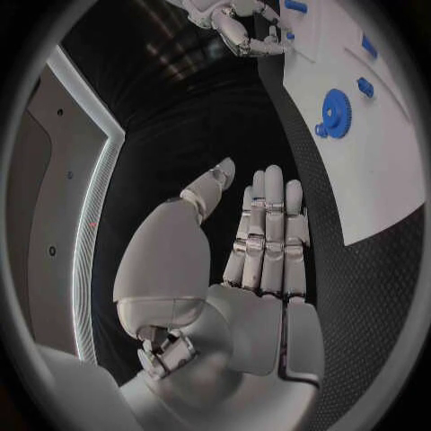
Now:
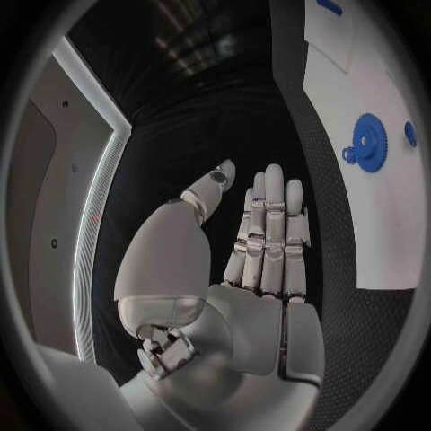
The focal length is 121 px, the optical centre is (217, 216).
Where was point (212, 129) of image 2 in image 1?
[204, 130]
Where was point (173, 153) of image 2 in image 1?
[168, 155]
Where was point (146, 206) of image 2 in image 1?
[143, 207]
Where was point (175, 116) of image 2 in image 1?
[168, 119]
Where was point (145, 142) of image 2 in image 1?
[139, 146]
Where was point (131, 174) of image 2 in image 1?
[127, 178]
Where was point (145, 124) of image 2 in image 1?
[138, 129]
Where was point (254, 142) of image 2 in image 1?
[244, 138]
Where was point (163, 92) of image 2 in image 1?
[156, 97]
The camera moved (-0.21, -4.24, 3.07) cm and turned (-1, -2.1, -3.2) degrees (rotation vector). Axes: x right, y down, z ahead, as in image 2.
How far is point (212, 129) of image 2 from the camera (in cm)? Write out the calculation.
Match in image 1: (204, 130)
Lens distortion: too large to triangulate
Estimated depth ≈ 82.1 cm
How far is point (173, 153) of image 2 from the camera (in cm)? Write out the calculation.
Match in image 1: (168, 155)
Lens distortion: too large to triangulate
Estimated depth ≈ 88.1 cm
